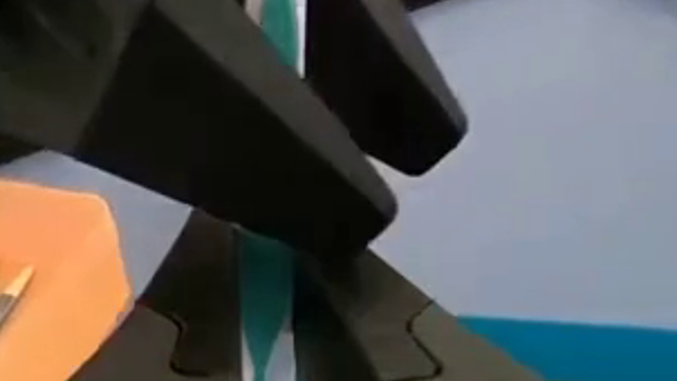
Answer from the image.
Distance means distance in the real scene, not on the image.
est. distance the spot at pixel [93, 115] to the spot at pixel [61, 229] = 37 cm
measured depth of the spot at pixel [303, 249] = 9 cm
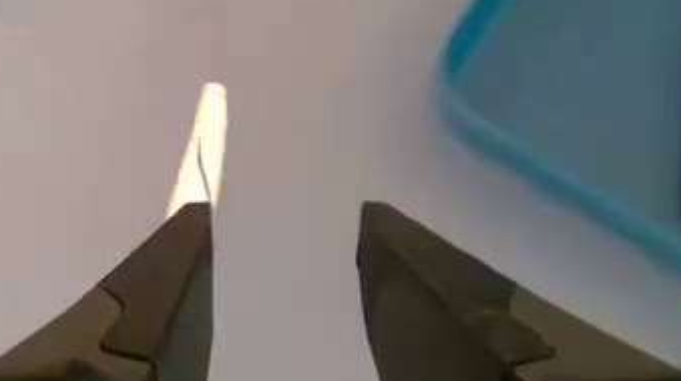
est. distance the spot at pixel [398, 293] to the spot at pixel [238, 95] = 19 cm
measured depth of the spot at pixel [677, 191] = 26 cm
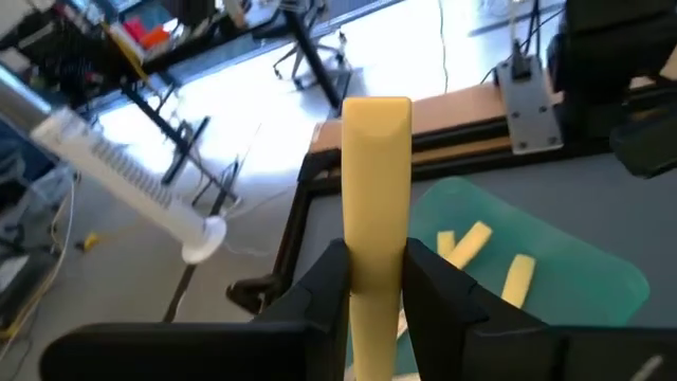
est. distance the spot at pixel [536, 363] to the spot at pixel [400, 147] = 6 cm
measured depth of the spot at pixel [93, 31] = 164 cm
